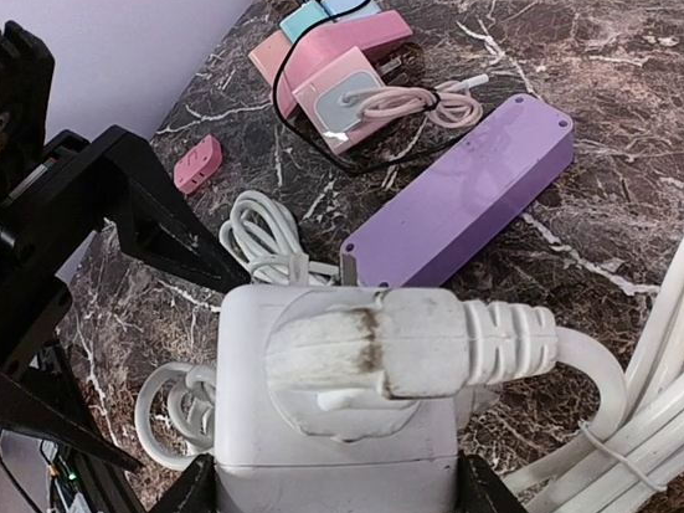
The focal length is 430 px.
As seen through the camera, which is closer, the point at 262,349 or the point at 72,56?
the point at 262,349

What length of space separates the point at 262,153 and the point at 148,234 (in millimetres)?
253

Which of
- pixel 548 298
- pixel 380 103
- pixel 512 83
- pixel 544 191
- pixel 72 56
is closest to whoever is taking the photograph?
pixel 380 103

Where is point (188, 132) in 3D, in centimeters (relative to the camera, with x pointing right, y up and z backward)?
(-21.2, 17.2, -54.5)

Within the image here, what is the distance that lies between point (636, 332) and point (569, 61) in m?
0.207

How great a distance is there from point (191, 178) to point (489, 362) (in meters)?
0.440

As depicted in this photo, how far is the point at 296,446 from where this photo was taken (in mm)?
82

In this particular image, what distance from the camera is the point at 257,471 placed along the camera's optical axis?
3.09 inches

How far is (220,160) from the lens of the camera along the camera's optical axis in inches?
17.93

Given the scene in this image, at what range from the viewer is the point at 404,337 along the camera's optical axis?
0.230 feet

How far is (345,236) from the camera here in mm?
315

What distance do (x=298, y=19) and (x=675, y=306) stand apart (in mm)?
357

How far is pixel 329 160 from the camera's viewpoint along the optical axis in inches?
14.17

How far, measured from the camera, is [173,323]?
385 mm

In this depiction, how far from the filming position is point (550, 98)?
266mm

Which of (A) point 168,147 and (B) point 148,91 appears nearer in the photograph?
(A) point 168,147

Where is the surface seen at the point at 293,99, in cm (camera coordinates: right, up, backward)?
(-4.2, 13.6, -35.3)

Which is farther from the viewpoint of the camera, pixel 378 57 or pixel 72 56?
pixel 72 56

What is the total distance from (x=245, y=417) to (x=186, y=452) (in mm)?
282

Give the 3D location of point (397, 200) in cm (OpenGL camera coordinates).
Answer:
(3.3, 3.3, -25.0)

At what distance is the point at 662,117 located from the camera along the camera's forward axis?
0.214 m

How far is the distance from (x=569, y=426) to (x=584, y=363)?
12.7 cm

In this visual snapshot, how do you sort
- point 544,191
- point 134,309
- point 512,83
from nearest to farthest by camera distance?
point 544,191 → point 512,83 → point 134,309
